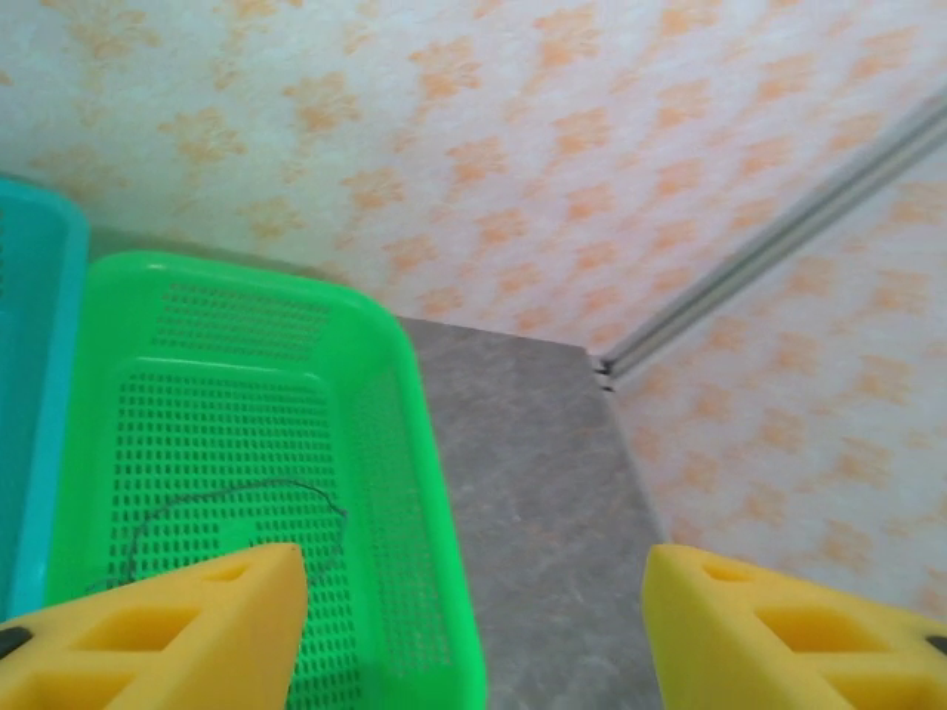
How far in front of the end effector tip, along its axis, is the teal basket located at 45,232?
319 mm.
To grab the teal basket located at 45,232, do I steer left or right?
Left.
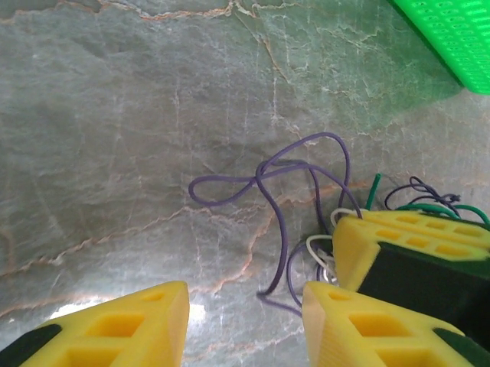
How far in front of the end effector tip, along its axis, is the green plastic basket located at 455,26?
132 mm.
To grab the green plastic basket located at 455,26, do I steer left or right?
Right.
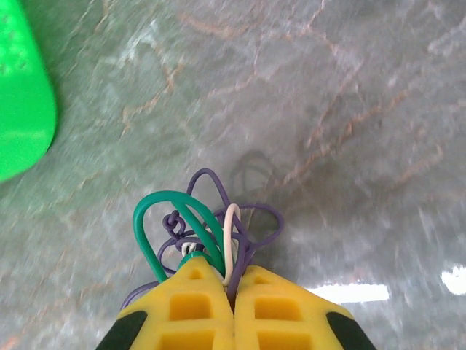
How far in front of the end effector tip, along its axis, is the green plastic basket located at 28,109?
60 mm.
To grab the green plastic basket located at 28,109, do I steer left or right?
Left.
